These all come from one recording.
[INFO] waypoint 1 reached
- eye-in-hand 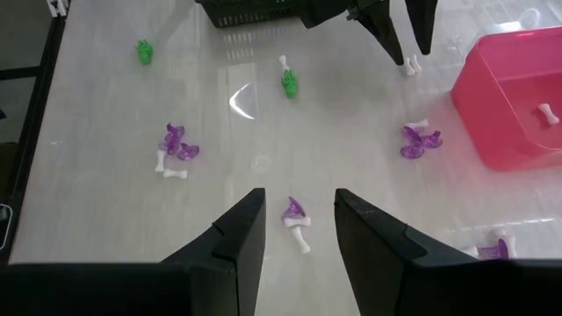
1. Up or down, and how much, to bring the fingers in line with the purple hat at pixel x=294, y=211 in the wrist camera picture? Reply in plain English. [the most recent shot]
Just 9.0 cm down.
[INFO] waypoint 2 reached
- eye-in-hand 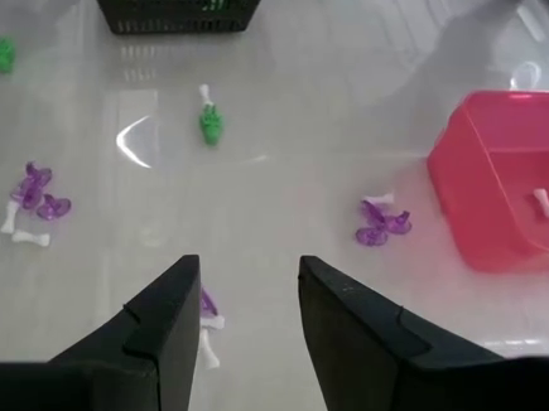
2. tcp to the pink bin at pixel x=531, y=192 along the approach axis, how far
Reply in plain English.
23.0 cm along the approach axis.
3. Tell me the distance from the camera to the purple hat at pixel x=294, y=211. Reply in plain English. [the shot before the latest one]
27.4 cm, roughly.
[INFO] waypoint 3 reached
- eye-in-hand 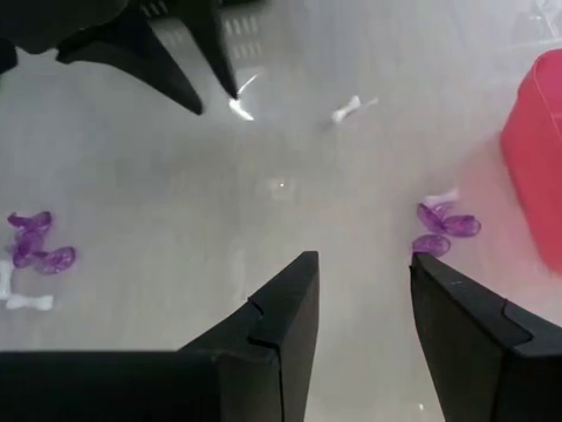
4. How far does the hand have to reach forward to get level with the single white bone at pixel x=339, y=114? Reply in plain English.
Approximately 18.4 cm.
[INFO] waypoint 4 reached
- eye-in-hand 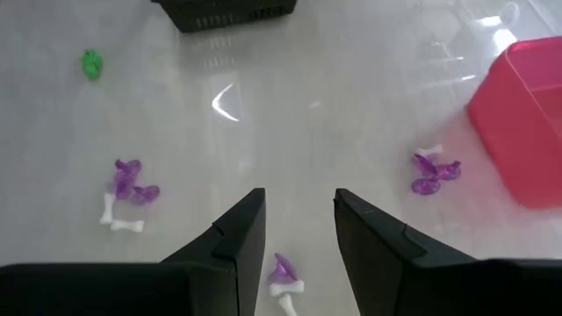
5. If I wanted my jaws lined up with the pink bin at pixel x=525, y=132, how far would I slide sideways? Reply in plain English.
Probably 17.0 cm to the right.
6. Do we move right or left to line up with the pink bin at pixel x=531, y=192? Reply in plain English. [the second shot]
Right, that's it.
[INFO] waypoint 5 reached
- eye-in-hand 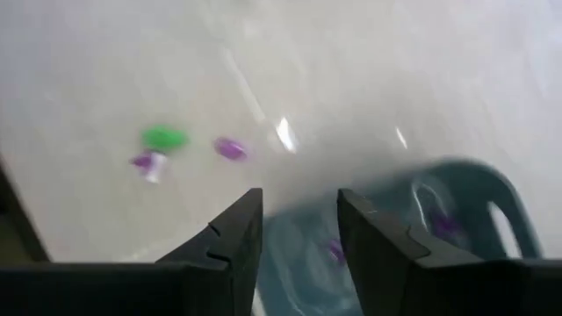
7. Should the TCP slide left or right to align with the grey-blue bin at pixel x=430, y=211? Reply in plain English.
I'd say right.
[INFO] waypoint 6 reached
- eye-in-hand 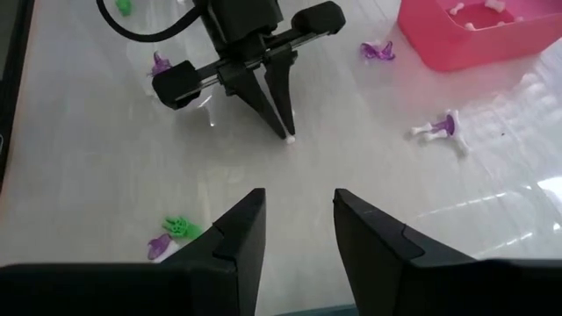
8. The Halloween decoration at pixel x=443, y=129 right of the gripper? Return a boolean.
True
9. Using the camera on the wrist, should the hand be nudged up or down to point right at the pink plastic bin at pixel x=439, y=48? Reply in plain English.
Up.
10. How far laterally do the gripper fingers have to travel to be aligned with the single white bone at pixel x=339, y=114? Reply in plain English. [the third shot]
I'd say 0.9 cm to the left.
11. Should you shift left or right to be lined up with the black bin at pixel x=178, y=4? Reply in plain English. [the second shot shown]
Left, judging by the image.
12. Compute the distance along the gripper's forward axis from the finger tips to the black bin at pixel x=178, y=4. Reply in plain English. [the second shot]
Approximately 30.1 cm.
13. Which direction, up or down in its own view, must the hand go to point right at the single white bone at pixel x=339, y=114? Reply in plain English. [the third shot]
Shift up.
